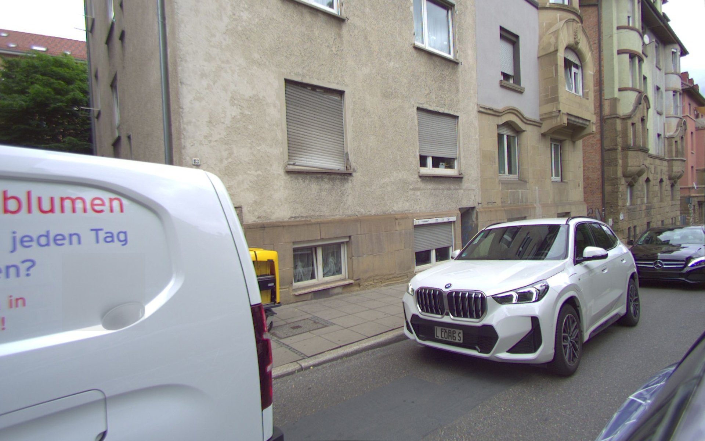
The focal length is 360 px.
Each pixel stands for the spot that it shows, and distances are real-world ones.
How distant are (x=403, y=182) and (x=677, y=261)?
643cm

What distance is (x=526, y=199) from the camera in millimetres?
13039

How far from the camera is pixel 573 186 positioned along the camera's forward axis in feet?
51.9

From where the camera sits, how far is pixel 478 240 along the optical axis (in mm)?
5441

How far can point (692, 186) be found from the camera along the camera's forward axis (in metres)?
34.1

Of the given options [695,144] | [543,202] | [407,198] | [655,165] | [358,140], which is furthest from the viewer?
[695,144]

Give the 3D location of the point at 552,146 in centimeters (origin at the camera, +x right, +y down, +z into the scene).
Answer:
(812, -264, 1444)

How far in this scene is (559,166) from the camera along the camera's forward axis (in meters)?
16.0

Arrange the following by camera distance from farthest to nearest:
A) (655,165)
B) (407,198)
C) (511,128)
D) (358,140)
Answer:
(655,165) → (511,128) → (407,198) → (358,140)

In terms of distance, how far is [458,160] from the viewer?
10612 mm

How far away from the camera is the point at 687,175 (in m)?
34.3

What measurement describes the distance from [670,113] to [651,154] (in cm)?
719

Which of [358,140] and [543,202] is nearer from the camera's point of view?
[358,140]

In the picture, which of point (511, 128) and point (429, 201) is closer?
point (429, 201)

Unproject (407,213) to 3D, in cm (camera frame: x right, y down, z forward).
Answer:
(146, -7, 894)

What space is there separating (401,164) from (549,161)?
28.2 feet

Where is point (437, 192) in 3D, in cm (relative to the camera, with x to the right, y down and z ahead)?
(241, -62, 978)

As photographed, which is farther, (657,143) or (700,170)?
(700,170)

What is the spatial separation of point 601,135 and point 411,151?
676 inches

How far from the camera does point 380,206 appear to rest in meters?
8.47

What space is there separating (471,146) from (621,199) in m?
14.4

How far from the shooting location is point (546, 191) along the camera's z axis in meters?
14.1

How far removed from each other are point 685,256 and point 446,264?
7089 millimetres
